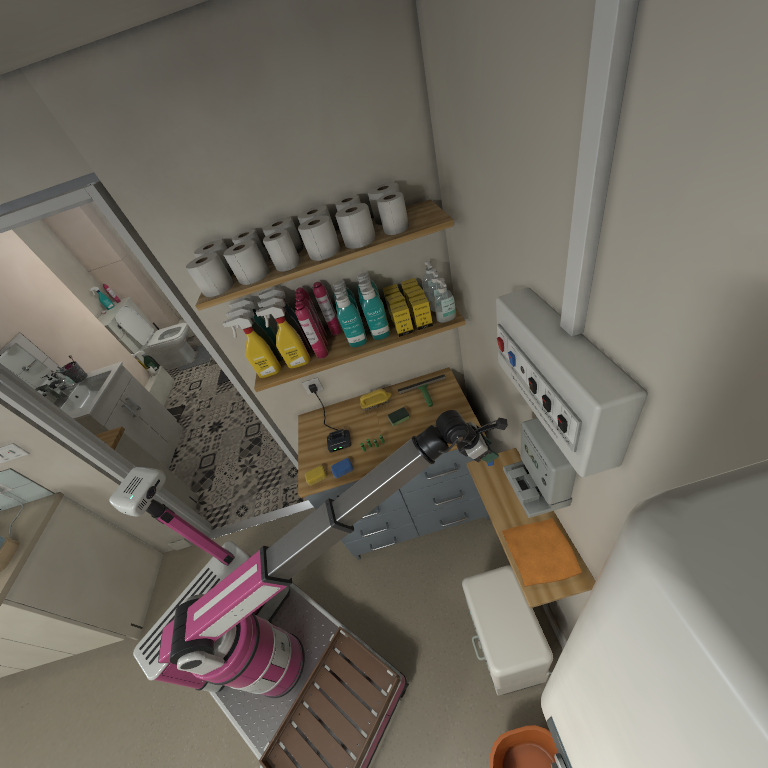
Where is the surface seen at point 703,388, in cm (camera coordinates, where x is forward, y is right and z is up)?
(44.3, 40.5, -0.6)

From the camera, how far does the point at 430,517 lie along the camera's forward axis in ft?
6.143

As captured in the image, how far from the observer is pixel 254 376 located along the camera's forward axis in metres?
1.640

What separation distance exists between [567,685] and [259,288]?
1133 millimetres

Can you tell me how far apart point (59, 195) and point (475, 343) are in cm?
150.8

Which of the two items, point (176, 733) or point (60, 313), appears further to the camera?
point (60, 313)

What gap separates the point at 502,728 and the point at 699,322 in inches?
71.98

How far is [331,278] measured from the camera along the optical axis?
140.3 centimetres

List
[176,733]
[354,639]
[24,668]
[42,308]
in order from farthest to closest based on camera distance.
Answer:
[42,308] > [24,668] > [176,733] > [354,639]

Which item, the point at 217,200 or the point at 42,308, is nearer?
the point at 217,200

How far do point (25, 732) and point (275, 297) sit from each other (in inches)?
107.78

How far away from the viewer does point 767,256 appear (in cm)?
33.0

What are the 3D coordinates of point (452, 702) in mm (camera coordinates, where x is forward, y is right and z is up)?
(1546, 303, -1409)

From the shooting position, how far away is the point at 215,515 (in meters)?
2.580

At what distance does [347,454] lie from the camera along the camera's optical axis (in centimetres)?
158.0

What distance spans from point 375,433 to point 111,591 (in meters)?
1.839

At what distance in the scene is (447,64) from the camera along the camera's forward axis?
878 millimetres

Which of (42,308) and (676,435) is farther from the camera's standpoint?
(42,308)

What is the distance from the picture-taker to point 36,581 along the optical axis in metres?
1.663

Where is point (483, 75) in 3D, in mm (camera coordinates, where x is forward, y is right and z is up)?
(726, 207, 641)

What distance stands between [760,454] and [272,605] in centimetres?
191.9

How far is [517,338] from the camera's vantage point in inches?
30.11

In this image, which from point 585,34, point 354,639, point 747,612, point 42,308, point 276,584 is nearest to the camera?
point 747,612
